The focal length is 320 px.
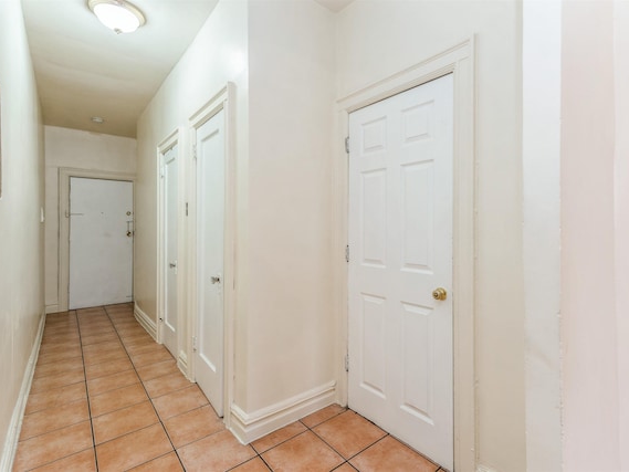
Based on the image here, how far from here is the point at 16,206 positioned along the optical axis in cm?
214

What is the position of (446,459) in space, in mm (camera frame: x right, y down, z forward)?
(657, 1111, 1568)

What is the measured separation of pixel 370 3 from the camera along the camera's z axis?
1.97 metres

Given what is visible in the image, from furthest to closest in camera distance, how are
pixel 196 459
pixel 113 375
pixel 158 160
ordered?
pixel 158 160, pixel 113 375, pixel 196 459

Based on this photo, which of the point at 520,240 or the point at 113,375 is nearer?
the point at 520,240

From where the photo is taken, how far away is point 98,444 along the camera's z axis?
6.07 ft

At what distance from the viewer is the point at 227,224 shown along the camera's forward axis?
2.04 meters

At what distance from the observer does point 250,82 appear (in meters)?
1.88

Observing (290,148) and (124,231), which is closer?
(290,148)

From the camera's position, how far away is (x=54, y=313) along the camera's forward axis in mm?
4758

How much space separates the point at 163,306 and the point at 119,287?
2.47 meters

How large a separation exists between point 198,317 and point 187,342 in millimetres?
304

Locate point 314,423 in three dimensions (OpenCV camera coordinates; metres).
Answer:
(0.00, 1.16, 1.99)

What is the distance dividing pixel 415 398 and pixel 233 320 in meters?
1.14

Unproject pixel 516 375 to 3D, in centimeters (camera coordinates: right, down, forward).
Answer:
(84, 58, 130)

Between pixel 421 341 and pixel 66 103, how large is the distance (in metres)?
4.78

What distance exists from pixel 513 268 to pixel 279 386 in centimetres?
147

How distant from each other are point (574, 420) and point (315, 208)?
167cm

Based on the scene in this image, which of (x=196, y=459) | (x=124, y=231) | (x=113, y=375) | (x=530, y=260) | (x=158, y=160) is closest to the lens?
(x=530, y=260)

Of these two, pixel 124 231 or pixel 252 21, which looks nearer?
pixel 252 21

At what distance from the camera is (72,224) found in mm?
4920

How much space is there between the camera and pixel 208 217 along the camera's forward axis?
7.76 feet

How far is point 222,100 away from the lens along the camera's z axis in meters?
2.10
